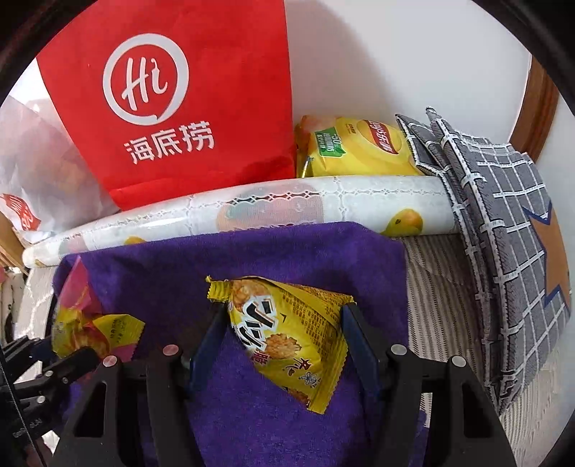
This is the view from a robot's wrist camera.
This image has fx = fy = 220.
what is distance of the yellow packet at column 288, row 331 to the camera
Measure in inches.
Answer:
3.3 in
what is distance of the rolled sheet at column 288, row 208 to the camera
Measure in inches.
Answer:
6.6 in
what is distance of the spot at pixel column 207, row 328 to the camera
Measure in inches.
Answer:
3.2 in
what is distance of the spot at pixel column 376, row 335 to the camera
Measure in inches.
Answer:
3.1 in
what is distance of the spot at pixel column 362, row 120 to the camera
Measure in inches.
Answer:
9.2 in
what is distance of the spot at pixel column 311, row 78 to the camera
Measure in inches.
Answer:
8.5 in
